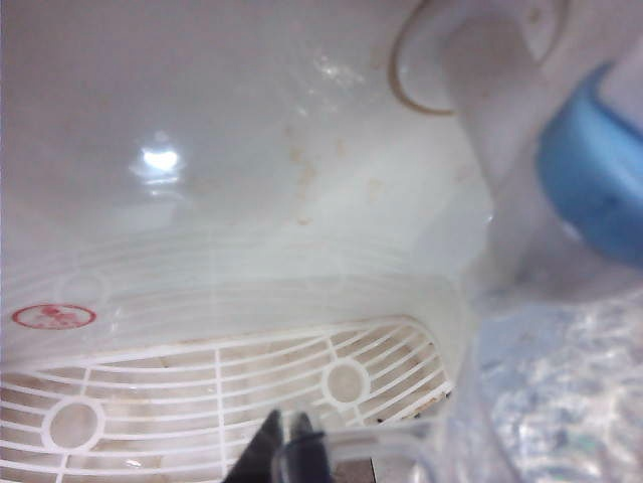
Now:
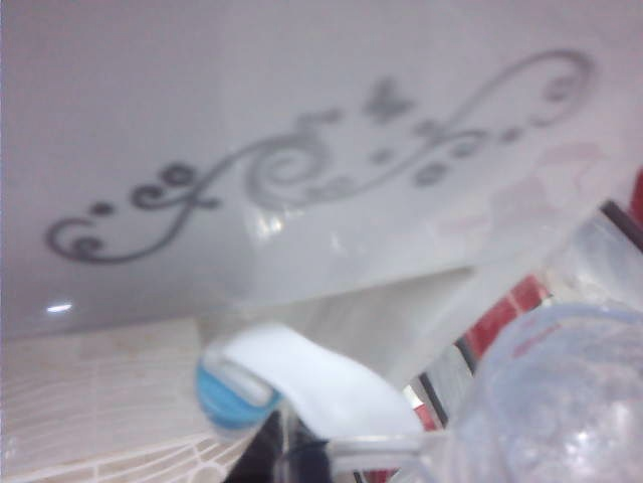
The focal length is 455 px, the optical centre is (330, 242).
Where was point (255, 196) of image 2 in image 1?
moved
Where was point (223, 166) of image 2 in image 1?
moved
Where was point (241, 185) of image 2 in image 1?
moved
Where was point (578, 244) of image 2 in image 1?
out of view
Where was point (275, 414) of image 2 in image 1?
moved
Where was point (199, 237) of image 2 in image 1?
moved
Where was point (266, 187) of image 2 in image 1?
moved
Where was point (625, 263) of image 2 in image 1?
out of view
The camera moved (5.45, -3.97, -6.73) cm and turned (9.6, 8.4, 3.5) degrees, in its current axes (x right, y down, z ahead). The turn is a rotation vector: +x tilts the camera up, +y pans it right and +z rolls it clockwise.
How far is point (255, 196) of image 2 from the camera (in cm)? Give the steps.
Match in image 1: it moved, so can't triangulate
Depth by eye ≈ 6.9 cm
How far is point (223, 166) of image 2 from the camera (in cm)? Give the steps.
Match in image 1: it moved, so can't triangulate
Depth by eye ≈ 6.3 cm
